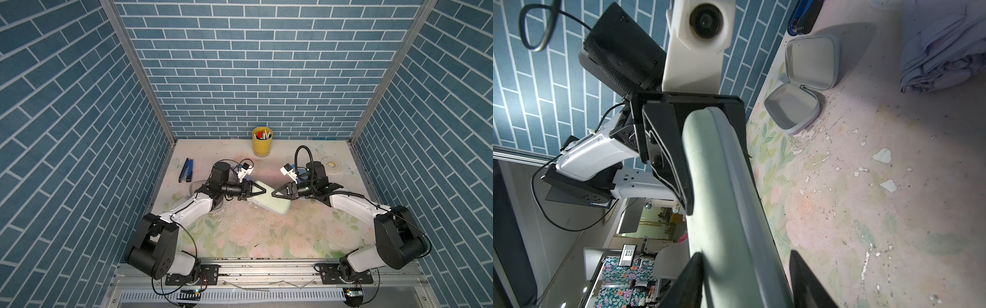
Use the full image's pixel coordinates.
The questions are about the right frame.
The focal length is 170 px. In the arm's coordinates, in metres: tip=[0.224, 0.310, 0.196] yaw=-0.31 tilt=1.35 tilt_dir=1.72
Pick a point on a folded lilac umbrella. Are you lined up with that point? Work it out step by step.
Folded lilac umbrella: pixel (942, 58)
Where the gripper would land if it went straight down: (919, 272)
Offset right in the picture: about 0.104 m
Offset up in the picture: about 0.147 m
Picture right, in the arm's axes = (cos(yaw), sin(yaw)) = (cos(-0.31), sin(-0.31)) = (0.952, -0.305)
Picture up, in the arm's axes = (-sin(yaw), cos(yaw)) = (0.305, 0.952)
Move = offset right * picture right + offset up * picture up = 0.104 * (0.952, -0.305) + 0.147 * (0.305, 0.952) = (0.144, 0.108) m
Target = tip + move = (0.224, 0.310) + (0.144, 0.108) = (0.368, 0.418) m
Length of the move = sqrt(0.144^2 + 0.108^2) = 0.180 m
Lined up (within 0.02 m)? 0.180 >= 0.02, so no
